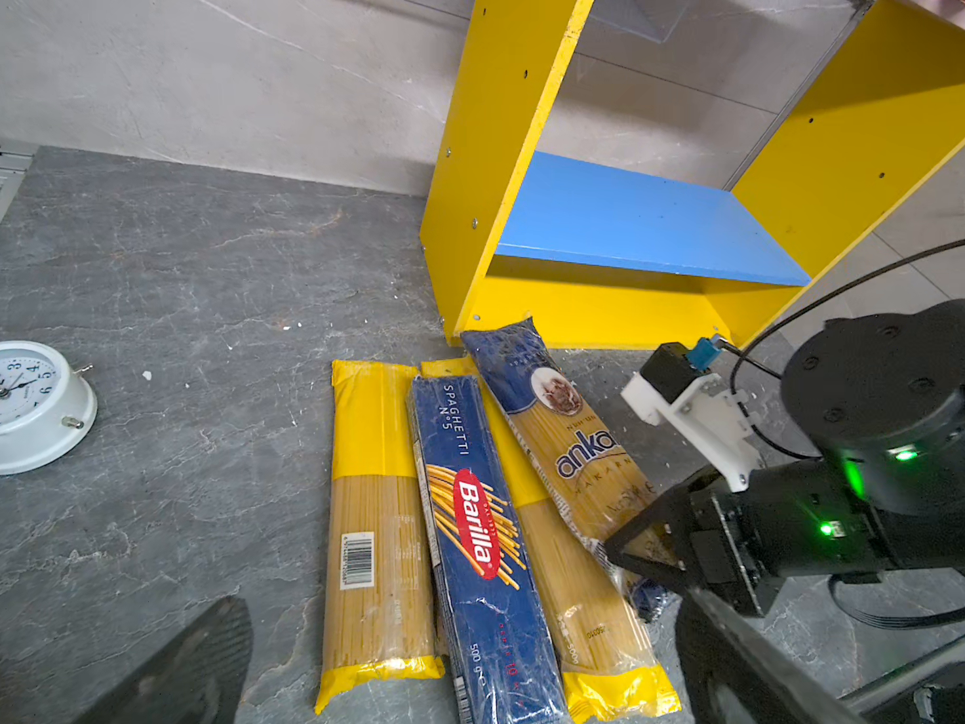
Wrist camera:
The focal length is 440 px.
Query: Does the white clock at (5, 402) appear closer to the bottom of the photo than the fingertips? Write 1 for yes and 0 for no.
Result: 0
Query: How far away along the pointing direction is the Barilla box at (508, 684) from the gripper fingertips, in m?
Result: 0.112 metres
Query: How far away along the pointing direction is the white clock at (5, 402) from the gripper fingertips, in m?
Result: 0.216 metres
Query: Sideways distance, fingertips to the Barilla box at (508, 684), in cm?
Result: 3.0 centimetres to the right
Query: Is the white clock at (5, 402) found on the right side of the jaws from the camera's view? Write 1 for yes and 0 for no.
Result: 0
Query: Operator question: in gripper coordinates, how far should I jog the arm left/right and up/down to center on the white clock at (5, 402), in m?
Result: 0.327 metres to the left and 0.072 metres down
